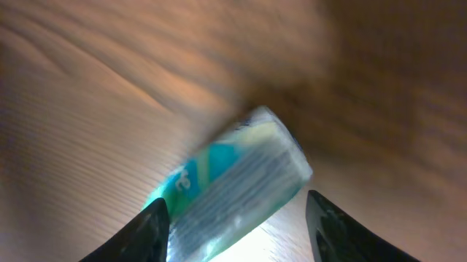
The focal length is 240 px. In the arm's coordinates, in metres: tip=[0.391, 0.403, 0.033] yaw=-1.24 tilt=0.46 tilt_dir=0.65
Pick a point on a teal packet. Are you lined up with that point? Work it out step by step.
Teal packet: at (241, 178)
Going straight down, the gripper lands at: (231, 215)
Gap right in the image ≈ 0.004 m
Gap up in the image ≈ 0.015 m
Image right, in the arm's axes = (cos(yaw), sin(yaw)) = (cos(-1.24), sin(-1.24)) = (0.325, -0.946)
Image up, in the arm's axes = (-sin(yaw), cos(yaw)) = (0.946, 0.325)
Move = gap right · image right + gap up · image up = 0.004 · (0.325, -0.946) + 0.015 · (0.946, 0.325) = (0.015, 0.001) m
New position = tip + move = (0.391, 0.403) + (0.015, 0.001) = (0.406, 0.404) m
Distance to move = √(0.015² + 0.001²) = 0.015 m
Lined up (within 0.02 m)? 0.015 < 0.02, so yes
